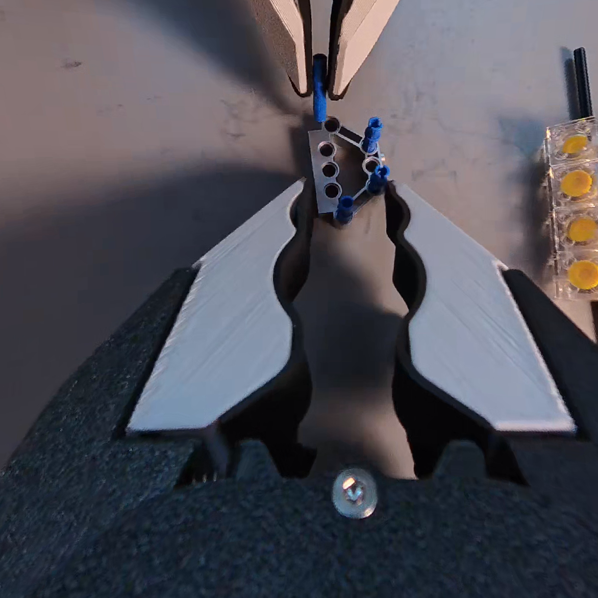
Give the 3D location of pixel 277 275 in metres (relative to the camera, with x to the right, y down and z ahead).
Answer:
(-0.004, -0.007, 0.096)

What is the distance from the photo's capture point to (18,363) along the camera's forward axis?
0.15 metres

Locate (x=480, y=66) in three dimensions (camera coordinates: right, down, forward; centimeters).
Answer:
(7.8, -10.0, 15.1)

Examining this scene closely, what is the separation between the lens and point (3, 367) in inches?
6.05

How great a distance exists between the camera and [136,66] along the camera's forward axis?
0.514 feet

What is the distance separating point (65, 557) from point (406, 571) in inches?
1.60

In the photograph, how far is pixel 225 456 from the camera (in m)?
0.07

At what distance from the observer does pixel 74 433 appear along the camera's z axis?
0.236 ft

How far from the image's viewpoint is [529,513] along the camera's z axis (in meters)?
0.05

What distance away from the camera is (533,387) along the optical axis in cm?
6.8

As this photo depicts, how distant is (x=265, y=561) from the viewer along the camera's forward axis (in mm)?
53

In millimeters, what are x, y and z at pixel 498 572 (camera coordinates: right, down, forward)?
(23, 29, 48)

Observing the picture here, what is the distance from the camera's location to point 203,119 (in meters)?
0.15
